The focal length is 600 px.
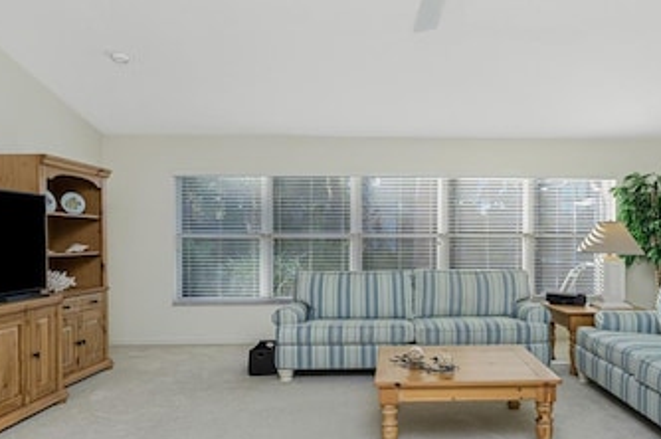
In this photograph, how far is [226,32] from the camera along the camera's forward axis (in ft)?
15.8

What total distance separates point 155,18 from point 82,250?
213 centimetres

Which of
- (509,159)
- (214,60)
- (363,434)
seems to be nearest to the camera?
(363,434)

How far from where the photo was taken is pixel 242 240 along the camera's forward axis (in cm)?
693

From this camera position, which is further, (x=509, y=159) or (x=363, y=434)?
(x=509, y=159)

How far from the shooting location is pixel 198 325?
22.4 feet

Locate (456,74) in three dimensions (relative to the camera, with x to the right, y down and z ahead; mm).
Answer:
(1124, -1282, 5232)

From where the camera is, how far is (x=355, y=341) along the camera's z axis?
16.8 ft

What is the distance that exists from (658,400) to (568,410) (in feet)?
2.46

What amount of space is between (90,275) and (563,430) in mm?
4344

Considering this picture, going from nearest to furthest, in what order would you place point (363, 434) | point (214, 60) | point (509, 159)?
point (363, 434), point (214, 60), point (509, 159)

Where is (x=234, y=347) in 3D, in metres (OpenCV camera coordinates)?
(-0.99, 1.37, 6.62)

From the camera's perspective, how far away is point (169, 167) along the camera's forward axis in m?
6.90

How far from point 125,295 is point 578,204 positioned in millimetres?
5160

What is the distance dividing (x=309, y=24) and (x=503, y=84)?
6.20 ft

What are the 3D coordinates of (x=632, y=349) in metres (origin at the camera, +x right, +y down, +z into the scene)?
(2.00, 0.86, 3.74)

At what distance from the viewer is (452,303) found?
5582mm

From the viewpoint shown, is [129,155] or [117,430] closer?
[117,430]

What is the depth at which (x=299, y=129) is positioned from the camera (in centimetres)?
657

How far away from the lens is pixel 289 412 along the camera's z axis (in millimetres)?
4186

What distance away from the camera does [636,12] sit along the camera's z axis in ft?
13.4

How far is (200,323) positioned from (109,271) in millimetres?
1123

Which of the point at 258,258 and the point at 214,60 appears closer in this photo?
the point at 214,60
